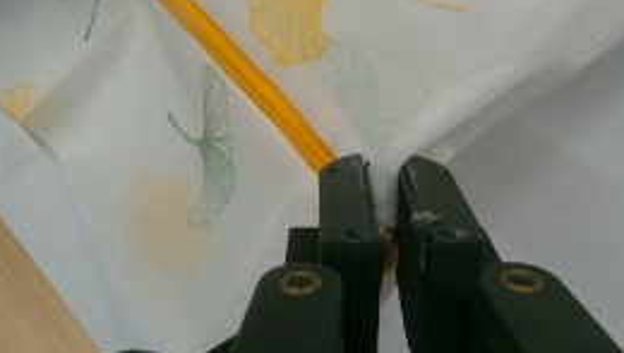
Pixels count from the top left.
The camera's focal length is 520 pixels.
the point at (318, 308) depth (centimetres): 7
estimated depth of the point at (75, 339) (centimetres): 22
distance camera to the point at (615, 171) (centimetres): 16
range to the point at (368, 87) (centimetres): 15
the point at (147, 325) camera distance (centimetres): 19
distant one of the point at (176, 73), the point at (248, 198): point at (176, 73)
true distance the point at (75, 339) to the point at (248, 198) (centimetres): 10
